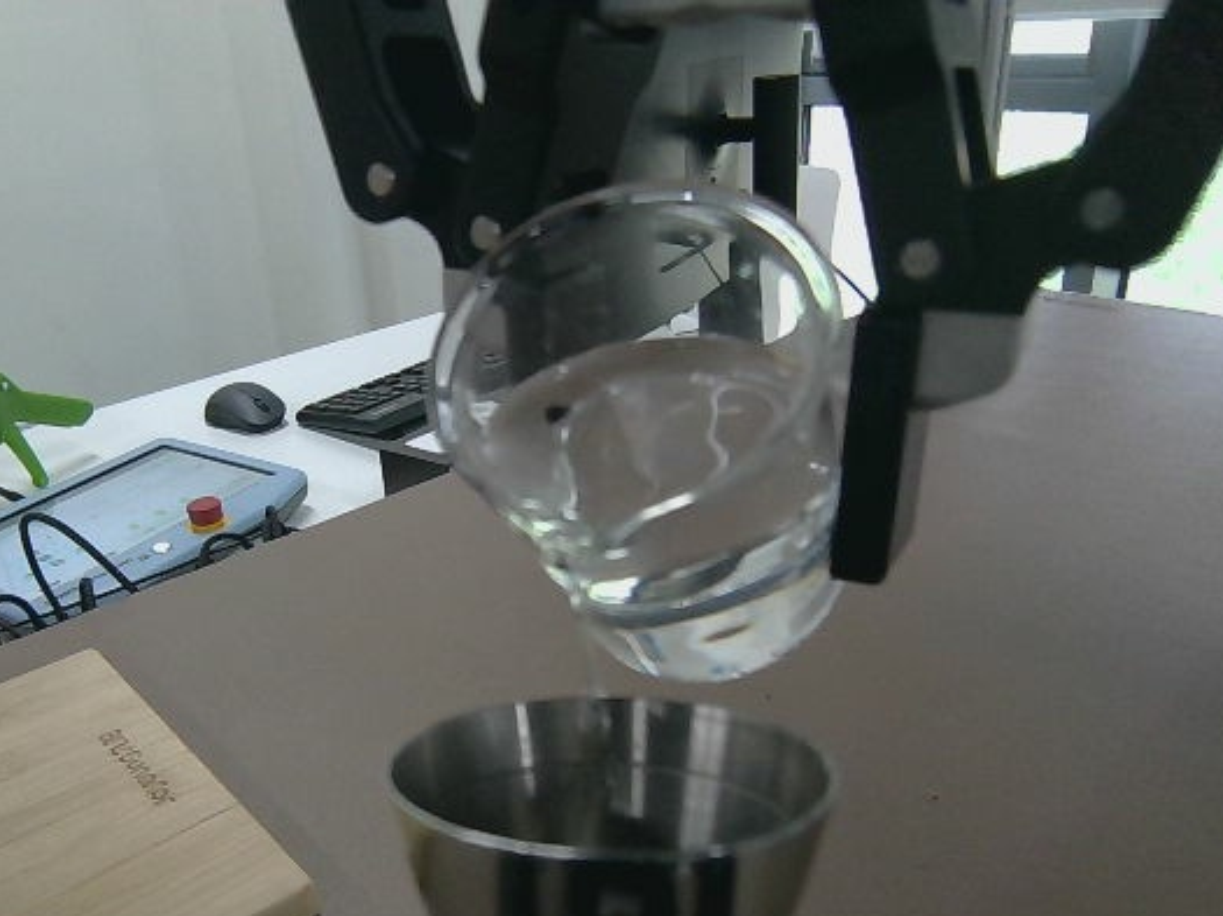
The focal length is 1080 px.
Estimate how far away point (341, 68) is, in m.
0.172
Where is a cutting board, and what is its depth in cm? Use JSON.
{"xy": [24, 863], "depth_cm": 43.7}
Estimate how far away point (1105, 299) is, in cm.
110.0
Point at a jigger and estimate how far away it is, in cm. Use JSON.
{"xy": [655, 886], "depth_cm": 15.4}
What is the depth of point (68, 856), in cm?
44.0
